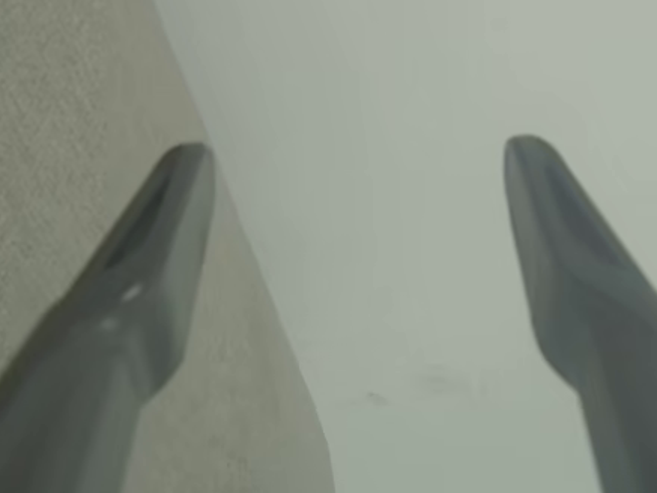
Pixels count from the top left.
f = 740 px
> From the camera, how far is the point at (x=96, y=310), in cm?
8.2 centimeters, roughly.
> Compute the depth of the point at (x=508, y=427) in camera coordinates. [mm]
Estimated at 1093 millimeters.
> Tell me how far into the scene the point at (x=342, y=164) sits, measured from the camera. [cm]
Around 72.9 centimeters.
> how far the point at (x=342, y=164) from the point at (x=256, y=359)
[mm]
They're about 269 millimeters apart.
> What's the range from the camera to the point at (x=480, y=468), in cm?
116.3 centimeters or so.
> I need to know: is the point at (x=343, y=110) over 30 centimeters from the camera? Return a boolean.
True
